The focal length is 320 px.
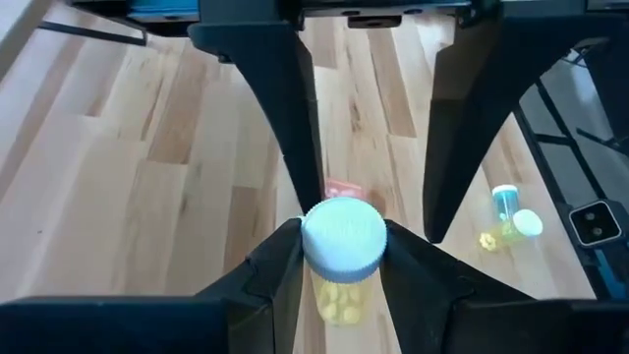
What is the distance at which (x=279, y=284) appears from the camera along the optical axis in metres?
0.06

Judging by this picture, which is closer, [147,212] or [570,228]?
[147,212]

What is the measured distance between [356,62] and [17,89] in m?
0.38

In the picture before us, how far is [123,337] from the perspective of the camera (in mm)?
35

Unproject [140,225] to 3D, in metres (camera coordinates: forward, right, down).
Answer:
(0.269, -0.150, 0.039)

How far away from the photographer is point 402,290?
0.08 metres

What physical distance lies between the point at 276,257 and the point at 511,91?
0.275 ft

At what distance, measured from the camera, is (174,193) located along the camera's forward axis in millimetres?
291

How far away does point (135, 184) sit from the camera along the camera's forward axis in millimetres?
286

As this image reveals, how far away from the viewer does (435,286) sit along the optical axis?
2.60 inches

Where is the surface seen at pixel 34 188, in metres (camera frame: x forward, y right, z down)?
(0.263, -0.235, 0.007)

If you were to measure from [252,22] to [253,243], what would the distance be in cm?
22.3

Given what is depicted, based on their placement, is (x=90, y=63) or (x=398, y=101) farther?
(x=398, y=101)

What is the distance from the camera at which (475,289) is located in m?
0.06

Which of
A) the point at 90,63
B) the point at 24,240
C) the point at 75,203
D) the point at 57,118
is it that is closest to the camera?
the point at 24,240

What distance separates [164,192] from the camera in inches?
11.37

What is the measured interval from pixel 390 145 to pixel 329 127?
0.08 meters

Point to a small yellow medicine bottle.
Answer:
[341,296]
